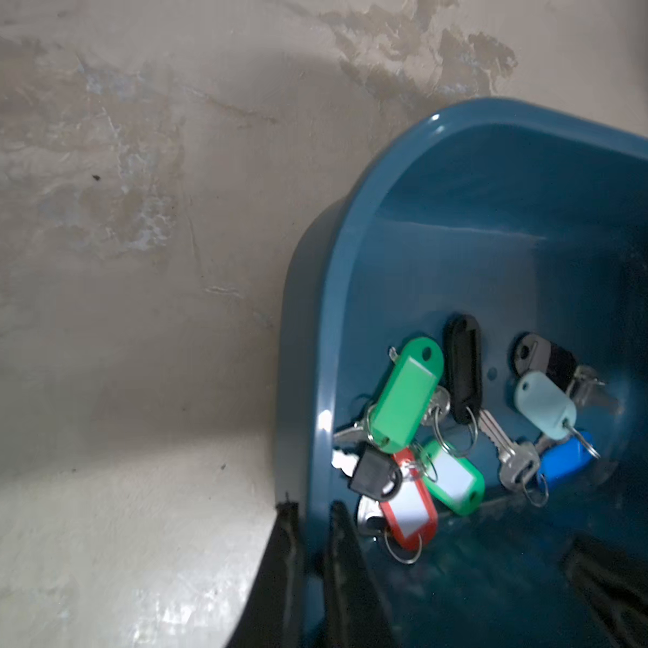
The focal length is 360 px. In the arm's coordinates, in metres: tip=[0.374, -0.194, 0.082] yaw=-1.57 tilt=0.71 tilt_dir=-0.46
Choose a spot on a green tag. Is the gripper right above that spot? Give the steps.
Green tag: pixel (399, 410)
Going straight down, the gripper lands at: (264, 464)
Offset right in the image ≈ 0.058 m
Offset up in the image ≈ 0.020 m
Image right, in the arm's axes = (cos(yaw), sin(yaw)) = (cos(-1.57), sin(-1.57)) = (0.001, -1.000)
Image up, in the arm's axes = (-sin(yaw), cos(yaw)) = (1.000, 0.001)
Move = offset right × image right + offset up × image up = 0.058 × (0.001, -1.000) + 0.020 × (1.000, 0.001) = (0.020, -0.058) m
Goal = tip + move = (0.374, -0.194) + (0.020, -0.058) = (0.394, -0.252) m
Length of the move = √(0.020² + (-0.058)²) = 0.061 m
Lined up (within 0.02 m)? 0.061 ≥ 0.02, so no
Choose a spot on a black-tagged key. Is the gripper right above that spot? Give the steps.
Black-tagged key: pixel (464, 376)
Going straight down, the gripper lands at: (264, 464)
Offset right in the image ≈ 0.097 m
Offset up in the image ≈ 0.034 m
Image right, in the arm's axes = (cos(yaw), sin(yaw)) = (cos(-1.57), sin(-1.57)) = (0.001, -1.000)
Image up, in the arm's axes = (-sin(yaw), cos(yaw)) = (1.000, 0.001)
Move = offset right × image right + offset up × image up = 0.097 × (0.001, -1.000) + 0.034 × (1.000, 0.001) = (0.034, -0.097) m
Goal = tip + move = (0.374, -0.194) + (0.034, -0.097) = (0.408, -0.291) m
Length of the move = √(0.034² + (-0.097)²) = 0.103 m
Lined up (within 0.02 m)? 0.103 ≥ 0.02, so no
